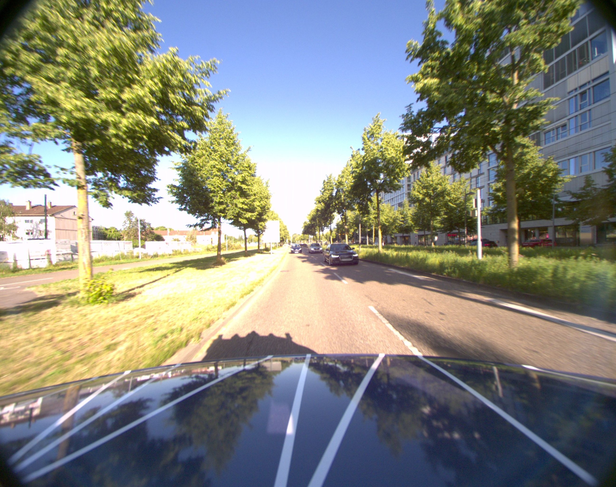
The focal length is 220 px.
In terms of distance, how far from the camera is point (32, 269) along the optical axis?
13706mm

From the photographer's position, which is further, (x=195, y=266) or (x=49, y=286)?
(x=195, y=266)

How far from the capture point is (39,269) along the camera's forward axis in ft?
46.2

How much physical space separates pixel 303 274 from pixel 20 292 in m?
11.4

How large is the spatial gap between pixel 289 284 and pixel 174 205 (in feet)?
38.2

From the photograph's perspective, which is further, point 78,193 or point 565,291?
point 78,193

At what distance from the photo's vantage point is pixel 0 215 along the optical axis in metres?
41.0

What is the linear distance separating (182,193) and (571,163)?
50.1 m

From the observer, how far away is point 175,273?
12814 millimetres

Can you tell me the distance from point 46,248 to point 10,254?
1841 mm

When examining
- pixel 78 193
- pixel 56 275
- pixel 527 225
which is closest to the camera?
pixel 78 193

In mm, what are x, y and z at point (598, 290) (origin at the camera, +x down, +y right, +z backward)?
(854, 5569, -4160)

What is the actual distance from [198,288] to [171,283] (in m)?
2.36

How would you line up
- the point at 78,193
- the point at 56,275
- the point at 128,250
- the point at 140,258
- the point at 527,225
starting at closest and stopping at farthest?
1. the point at 78,193
2. the point at 56,275
3. the point at 140,258
4. the point at 128,250
5. the point at 527,225

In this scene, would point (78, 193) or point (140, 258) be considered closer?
point (78, 193)

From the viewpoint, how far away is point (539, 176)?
1501 cm

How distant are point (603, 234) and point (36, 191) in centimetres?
5505

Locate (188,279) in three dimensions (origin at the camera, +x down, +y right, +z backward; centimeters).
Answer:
(168, -611, -1093)

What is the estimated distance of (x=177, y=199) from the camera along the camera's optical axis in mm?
15224

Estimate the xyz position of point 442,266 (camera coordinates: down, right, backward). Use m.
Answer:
(0.78, 5.00, -8.13)

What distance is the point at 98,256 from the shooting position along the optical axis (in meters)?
19.4

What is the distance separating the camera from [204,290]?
25.5ft

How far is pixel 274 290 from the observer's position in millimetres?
7939
